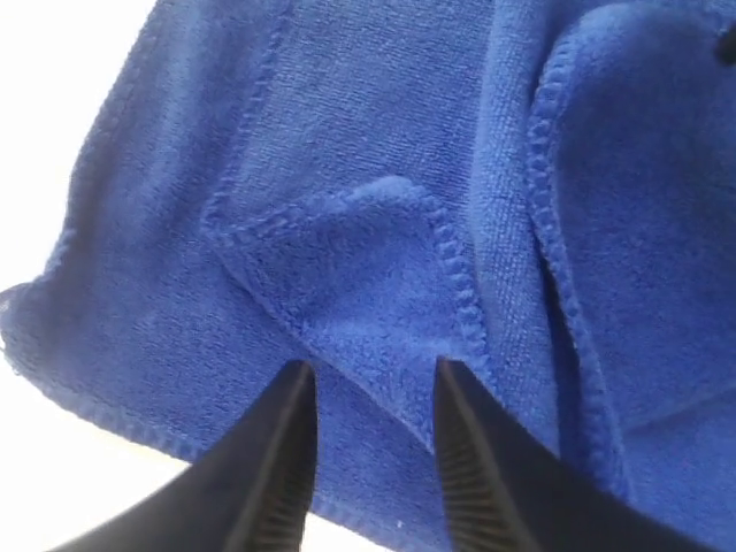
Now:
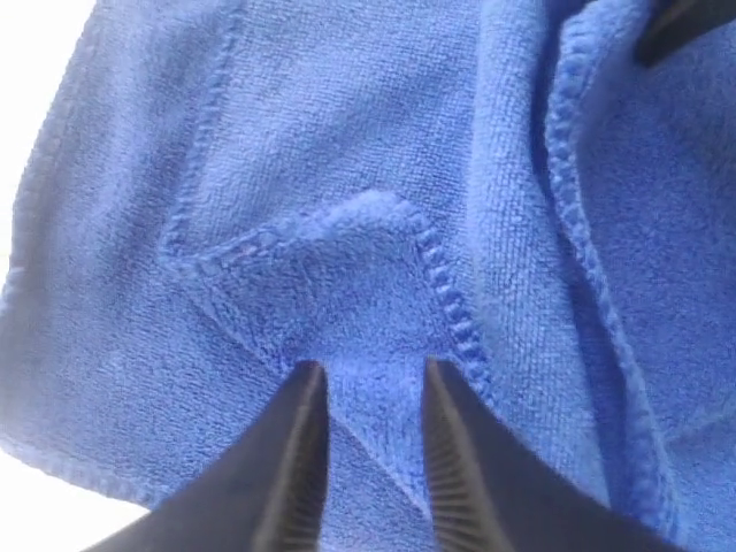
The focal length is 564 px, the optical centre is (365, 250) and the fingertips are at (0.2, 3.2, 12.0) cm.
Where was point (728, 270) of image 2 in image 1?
[703, 279]
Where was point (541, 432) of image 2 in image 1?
[525, 396]
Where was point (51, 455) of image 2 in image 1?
[86, 399]
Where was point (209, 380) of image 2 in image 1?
[233, 342]
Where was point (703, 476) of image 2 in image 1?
[666, 459]
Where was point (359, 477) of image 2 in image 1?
[360, 439]
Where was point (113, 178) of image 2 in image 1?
[163, 156]
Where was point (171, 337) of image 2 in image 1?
[202, 302]
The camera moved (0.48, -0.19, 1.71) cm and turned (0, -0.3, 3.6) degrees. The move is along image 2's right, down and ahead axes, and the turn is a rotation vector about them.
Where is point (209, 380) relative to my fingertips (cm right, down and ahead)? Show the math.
In image 1: (233, 342)
Lens distortion: small
With the camera's turn undone = (233, 342) rotated by (0, 0.3, -3.6) degrees = (242, 350)
Parallax in x = 242 - 209 = 33 px
Pixels from centre = 242 - 365 = -123 px
Depth = (focal length · move right - pixels from centre · move ahead) / parallax = (564 · 0.48 - (-123) · 1.71) / 33 = (270.72 - (-210.33)) / 33 = 481.05 / 33 = 14.6 cm
Right of the camera = (x - centre x) · depth / focal length = (209 - 365) · 14.6 / 564 = -4.0 cm
Down from the camera = (y - centre y) · depth / focal length = (380 - 250) · 14.6 / 564 = 3.4 cm
From the fingertips = (right, down, depth) - fingertips = (-4.0, 3.4, 14.6) - (0.2, 3.2, 12.0) = (-4.2, 0.2, 2.6) cm
Between the fingers? no
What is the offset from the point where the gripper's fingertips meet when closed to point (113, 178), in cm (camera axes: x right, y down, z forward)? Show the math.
In image 1: (163, 156)
Lens distortion: small
With the camera's turn undone = (163, 156) rotated by (0, 0.3, -3.6) degrees = (161, 169)
Parallax in x = 161 - 113 = 48 px
Pixels from centre = 161 - 365 = -204 px
Depth = (focal length · move right - pixels from centre · move ahead) / parallax = (564 · 0.48 - (-204) · 1.71) / 48 = (270.72 - (-348.84)) / 48 = 619.56 / 48 = 12.9 cm
Right of the camera = (x - centre x) · depth / focal length = (113 - 365) · 12.9 / 564 = -5.8 cm
Down from the camera = (y - centre y) · depth / focal length = (178 - 250) · 12.9 / 564 = -1.6 cm
From the fingertips = (right, down, depth) - fingertips = (-5.8, -1.6, 12.9) - (0.2, 3.2, 12.0) = (-6.0, -4.8, 0.9) cm
Between the fingers? no
